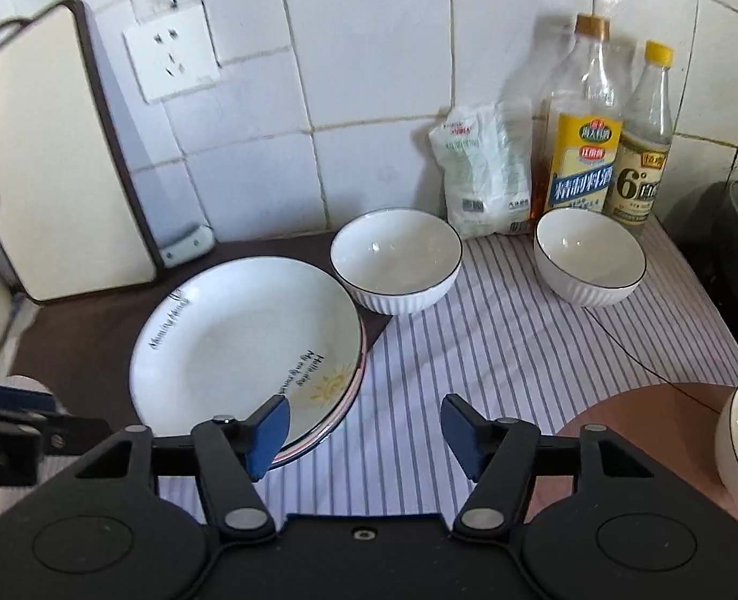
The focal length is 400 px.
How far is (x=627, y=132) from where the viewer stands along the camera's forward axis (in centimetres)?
32.1

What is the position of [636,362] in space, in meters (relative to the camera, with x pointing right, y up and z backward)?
(0.237, -0.054, -0.295)

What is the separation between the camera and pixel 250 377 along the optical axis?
0.311 m

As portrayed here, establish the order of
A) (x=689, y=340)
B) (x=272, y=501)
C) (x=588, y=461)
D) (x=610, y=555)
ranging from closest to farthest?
(x=610, y=555)
(x=588, y=461)
(x=272, y=501)
(x=689, y=340)

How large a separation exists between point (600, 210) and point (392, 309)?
26.0cm

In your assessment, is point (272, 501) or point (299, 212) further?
point (299, 212)

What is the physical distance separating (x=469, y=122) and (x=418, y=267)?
0.501ft

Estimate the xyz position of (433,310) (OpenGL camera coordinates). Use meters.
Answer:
(0.058, -0.009, -0.357)

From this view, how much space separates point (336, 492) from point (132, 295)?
1.035ft

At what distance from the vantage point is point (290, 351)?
319 millimetres

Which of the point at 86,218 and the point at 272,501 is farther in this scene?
the point at 86,218

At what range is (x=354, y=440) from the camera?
281 mm

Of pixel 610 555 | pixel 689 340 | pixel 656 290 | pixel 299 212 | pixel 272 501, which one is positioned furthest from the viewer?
pixel 299 212

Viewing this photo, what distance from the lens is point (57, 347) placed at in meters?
0.346

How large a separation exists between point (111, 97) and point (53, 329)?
0.888 feet

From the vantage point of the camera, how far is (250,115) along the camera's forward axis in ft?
1.182

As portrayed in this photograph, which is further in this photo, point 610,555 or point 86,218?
point 86,218

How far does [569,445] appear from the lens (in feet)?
0.260

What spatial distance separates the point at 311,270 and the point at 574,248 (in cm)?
25.8

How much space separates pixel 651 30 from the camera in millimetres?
267

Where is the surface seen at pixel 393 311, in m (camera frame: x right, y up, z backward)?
(0.020, -0.009, -0.322)

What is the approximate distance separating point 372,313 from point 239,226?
211mm

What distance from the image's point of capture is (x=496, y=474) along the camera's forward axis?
69 millimetres
